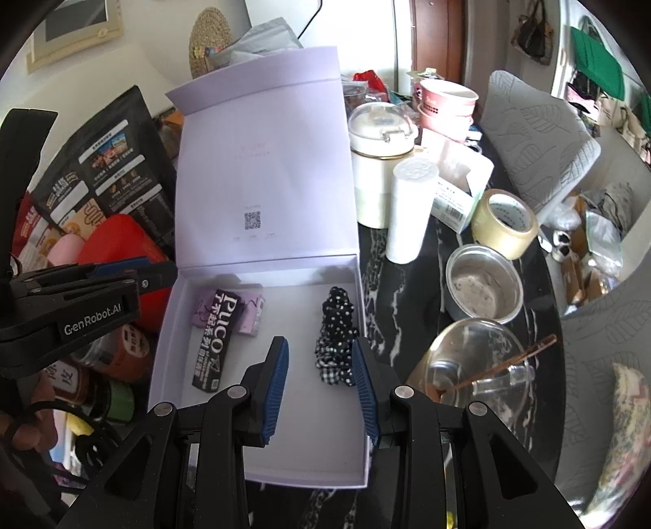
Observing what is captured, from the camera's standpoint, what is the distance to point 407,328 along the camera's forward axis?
0.880ft

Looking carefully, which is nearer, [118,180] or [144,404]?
[118,180]

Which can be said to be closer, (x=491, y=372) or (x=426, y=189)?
(x=491, y=372)

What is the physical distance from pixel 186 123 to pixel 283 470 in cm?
44.9

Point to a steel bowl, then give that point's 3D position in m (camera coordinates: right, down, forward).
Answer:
(484, 285), at (0.210, 0.009, 0.271)

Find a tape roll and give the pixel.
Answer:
[504,223]

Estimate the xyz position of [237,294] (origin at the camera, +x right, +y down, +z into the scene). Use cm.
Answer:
(-10.3, 2.0, 29.6)

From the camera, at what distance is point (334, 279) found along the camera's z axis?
11.65 inches

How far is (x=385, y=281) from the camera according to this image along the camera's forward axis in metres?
0.30

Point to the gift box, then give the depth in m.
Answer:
(317,447), 0.211 m

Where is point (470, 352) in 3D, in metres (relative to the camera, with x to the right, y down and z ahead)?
(0.120, 0.060, 0.168)

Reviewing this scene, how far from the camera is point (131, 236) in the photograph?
0.21 meters

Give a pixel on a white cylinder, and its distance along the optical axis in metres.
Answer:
(410, 208), 0.235 metres

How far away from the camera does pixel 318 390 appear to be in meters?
0.24

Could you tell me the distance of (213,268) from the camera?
0.28 metres

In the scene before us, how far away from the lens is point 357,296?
25.3cm

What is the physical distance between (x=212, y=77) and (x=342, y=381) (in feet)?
1.27

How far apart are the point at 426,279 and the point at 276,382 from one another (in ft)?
0.85

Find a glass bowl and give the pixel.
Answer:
(476, 366)

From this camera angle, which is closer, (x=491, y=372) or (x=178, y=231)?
(x=491, y=372)

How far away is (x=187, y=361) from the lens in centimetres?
27.4

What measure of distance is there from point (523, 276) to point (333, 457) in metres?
0.34
